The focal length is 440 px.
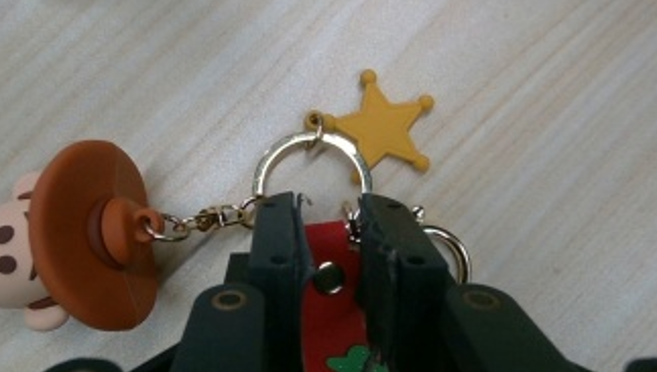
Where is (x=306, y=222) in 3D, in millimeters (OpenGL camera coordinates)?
(-6, -9, -108)

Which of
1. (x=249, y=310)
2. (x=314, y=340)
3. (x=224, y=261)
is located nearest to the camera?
(x=249, y=310)

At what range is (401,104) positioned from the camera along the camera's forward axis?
118mm

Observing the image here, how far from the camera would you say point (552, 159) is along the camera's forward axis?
11.9 centimetres

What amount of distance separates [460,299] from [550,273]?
0.187ft

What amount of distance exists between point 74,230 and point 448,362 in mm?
73

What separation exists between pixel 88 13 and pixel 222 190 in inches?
2.46

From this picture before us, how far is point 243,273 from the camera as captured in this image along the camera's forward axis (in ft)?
0.26

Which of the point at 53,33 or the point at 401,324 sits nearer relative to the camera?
the point at 401,324

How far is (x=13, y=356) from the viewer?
0.339ft

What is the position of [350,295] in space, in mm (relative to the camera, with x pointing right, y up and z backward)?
(4, -22, -88)

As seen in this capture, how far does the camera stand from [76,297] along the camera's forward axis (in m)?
0.08

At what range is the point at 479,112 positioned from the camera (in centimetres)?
12.0

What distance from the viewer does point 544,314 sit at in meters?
0.11

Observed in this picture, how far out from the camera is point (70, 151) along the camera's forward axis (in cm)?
8.6

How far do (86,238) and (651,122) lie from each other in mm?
140

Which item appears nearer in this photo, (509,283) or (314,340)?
(314,340)

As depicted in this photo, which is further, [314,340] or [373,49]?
[373,49]

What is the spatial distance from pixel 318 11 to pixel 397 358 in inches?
3.55

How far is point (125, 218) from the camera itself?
0.290 ft

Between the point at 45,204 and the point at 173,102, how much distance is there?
0.05m

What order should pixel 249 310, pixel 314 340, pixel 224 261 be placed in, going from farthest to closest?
pixel 224 261 > pixel 314 340 > pixel 249 310

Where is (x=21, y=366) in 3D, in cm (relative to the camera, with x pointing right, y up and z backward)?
(-7.7, -4.6, -10.3)
